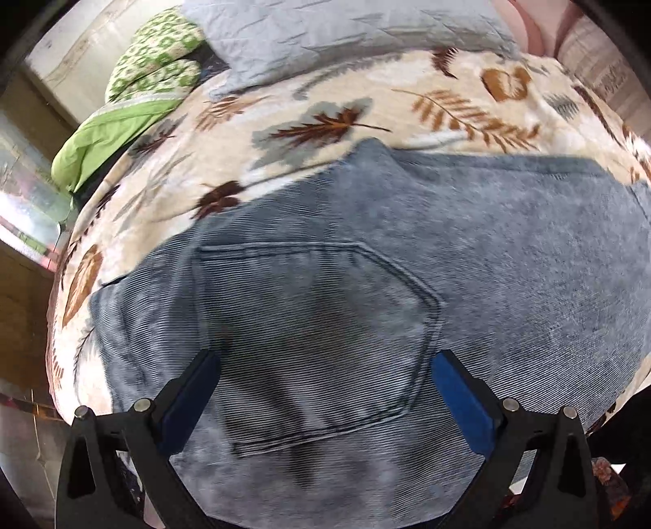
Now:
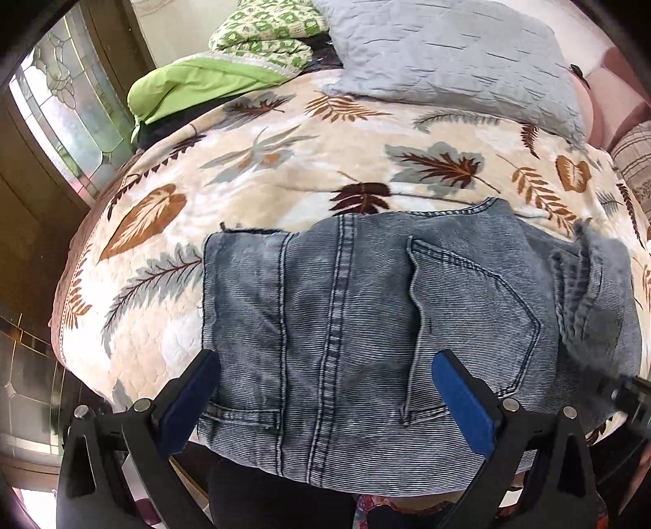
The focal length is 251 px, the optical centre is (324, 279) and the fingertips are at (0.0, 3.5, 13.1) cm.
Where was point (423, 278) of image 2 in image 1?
[217, 290]
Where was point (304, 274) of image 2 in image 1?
[134, 313]
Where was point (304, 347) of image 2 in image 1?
[149, 380]
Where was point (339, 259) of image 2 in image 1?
[151, 292]
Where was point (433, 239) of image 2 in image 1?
[233, 235]
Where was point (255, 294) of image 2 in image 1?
[112, 339]
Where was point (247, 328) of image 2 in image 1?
[118, 369]
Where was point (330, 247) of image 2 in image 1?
[146, 282]
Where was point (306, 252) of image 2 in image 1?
[133, 292]
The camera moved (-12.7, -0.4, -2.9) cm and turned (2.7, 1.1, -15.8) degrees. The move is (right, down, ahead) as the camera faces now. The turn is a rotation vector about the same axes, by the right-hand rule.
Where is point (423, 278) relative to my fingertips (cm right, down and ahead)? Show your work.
Same point in image 1: (217, 290)
Lens distortion: small
Corrected for the turn = (217, 290) rotated by (-2.7, -1.1, 15.8) degrees = (211, 271)
Disparity in x = 211 − 423 = -212 px
Pixels from centre = 211 − 324 = -113 px
Depth = (focal length × move right − pixels from centre × move ahead) ÷ disparity = (251 × (-12.7) − (-113) × (-2.9)) ÷ (-212) = (-3187.7 − 327.7) ÷ (-212) = -3515.4 ÷ (-212) = 16.6 cm
Right of the camera ≈ 6.9 cm
Down from the camera ≈ -0.1 cm
Offset = (right, down, depth) − fingertips = (6.9, -0.1, 16.6) − (0.0, 3.5, 13.1) = (6.9, -3.6, 3.5) cm
Between the fingers? no
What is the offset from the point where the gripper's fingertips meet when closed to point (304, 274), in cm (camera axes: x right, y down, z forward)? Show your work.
Same point in image 1: (134, 313)
Lens distortion: too large to triangulate
Estimated depth ≈ 16.5 cm
Right of the camera = (x − centre x) × depth ÷ focal length = (304 − 324) × 16.5 ÷ 251 = -1.3 cm
Down from the camera = (y − centre y) × depth ÷ focal length = (274 − 279) × 16.5 ÷ 251 = -0.3 cm
Offset = (right, down, depth) − fingertips = (-1.3, -0.3, 16.5) − (0.0, 3.5, 13.1) = (-1.3, -3.8, 3.4) cm
Between the fingers? no
